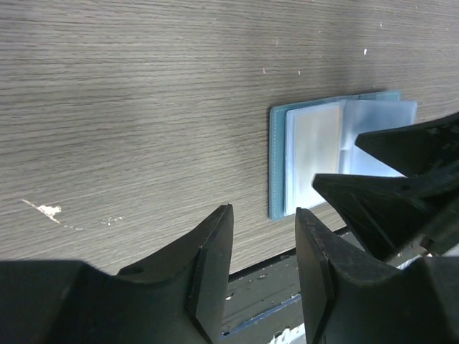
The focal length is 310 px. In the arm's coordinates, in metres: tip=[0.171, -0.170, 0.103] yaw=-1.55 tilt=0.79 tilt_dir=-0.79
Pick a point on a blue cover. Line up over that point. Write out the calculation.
Blue cover: at (280, 110)
Where the gripper would land: (185, 161)
Error right in the image ≈ 0.079 m
Error up in the image ≈ 0.028 m
Image right, in the arm's axes = (cos(yaw), sin(yaw)) = (cos(-1.55), sin(-1.55)) = (0.021, -1.000)
Image up, in the arm's axes = (-sin(yaw), cos(yaw)) = (1.000, 0.021)
Move = error right × image right + error up × image up = 0.079 × (0.021, -1.000) + 0.028 × (1.000, 0.021) = (0.030, -0.078) m
Target = tip + move = (0.171, -0.170) + (0.030, -0.078) = (0.201, -0.248) m
Distance to move = √(0.030² + (-0.078)²) = 0.084 m
Lined up to begin with (within 0.02 m)? 0.084 ≥ 0.02, so no
